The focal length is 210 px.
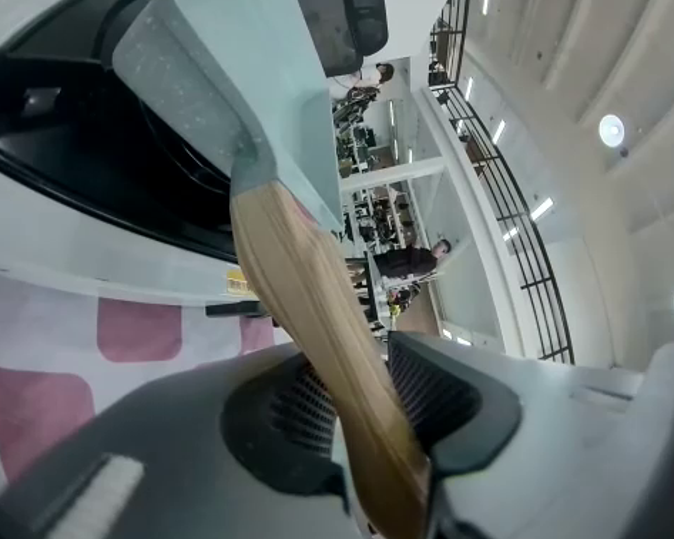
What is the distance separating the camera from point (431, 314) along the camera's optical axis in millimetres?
7152

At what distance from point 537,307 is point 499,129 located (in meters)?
5.869

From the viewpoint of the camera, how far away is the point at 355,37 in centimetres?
62.9

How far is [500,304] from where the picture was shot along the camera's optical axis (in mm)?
2807

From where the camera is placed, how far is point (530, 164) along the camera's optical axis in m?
4.041

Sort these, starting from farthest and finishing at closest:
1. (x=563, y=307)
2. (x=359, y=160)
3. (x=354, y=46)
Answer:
1. (x=359, y=160)
2. (x=563, y=307)
3. (x=354, y=46)

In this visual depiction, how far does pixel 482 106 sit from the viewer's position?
5.098 metres

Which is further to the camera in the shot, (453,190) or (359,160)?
(359,160)

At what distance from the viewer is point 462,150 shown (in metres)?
3.299

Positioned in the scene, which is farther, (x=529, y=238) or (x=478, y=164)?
(x=478, y=164)

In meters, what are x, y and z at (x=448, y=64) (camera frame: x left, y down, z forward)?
(-2.624, -5.002, 3.369)

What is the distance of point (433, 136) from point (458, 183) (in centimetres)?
126.9

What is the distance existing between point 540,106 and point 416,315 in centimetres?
754.7

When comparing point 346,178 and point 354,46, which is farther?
point 346,178

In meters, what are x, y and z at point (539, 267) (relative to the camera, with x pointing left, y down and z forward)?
(-3.451, 0.104, 2.774)

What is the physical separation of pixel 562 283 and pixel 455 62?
5722 mm

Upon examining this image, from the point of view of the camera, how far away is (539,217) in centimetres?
439.4

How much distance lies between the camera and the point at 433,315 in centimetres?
711.0

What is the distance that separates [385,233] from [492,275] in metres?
1.997

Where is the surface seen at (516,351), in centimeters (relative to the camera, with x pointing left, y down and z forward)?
(-267.6, 139.1, 260.3)

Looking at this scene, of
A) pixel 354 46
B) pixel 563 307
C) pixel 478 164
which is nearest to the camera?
pixel 354 46

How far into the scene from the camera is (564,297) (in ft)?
8.572

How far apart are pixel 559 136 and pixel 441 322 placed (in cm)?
665.6
